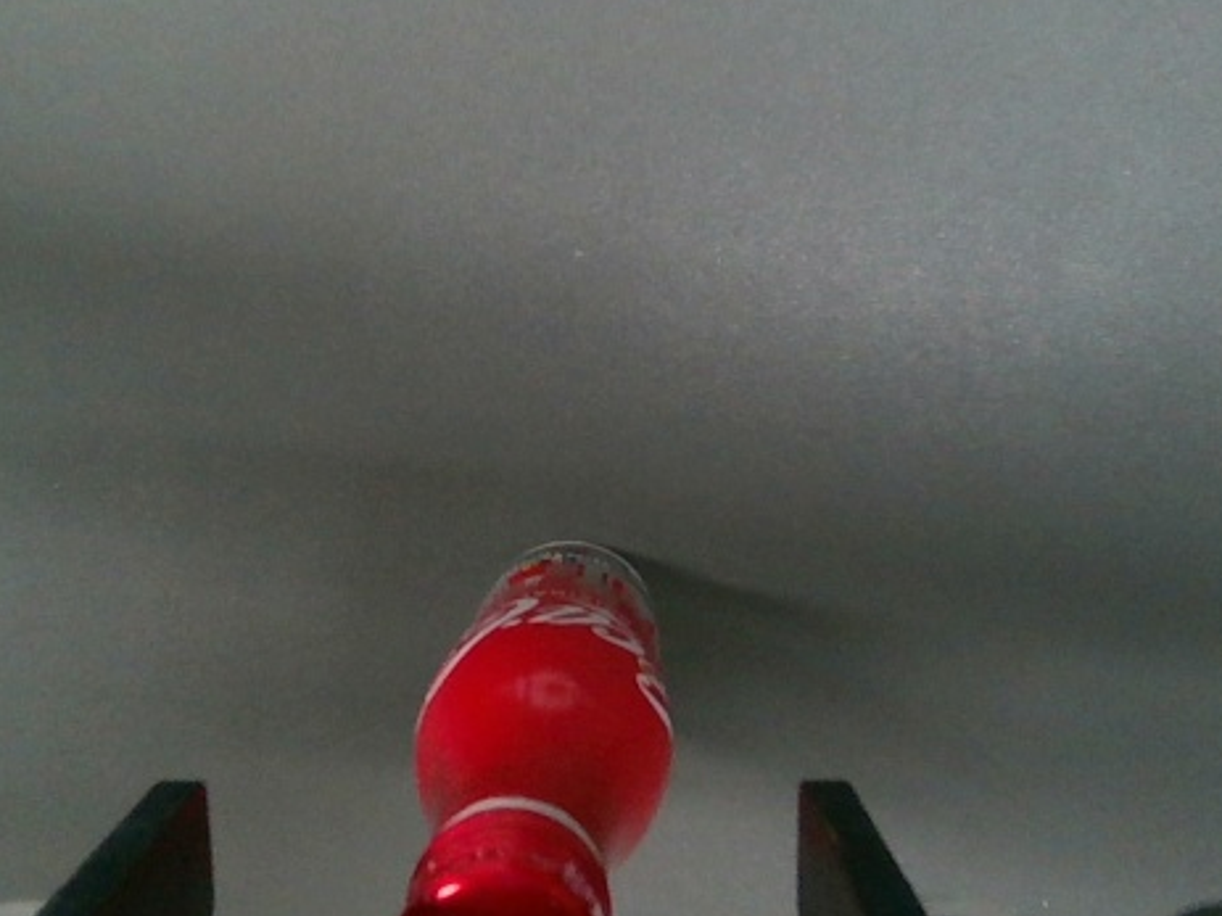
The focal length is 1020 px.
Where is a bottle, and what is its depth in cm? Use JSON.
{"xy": [547, 729], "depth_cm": 16.8}
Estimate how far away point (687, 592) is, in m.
0.303
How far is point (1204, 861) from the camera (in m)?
0.300
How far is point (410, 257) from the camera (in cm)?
30.3
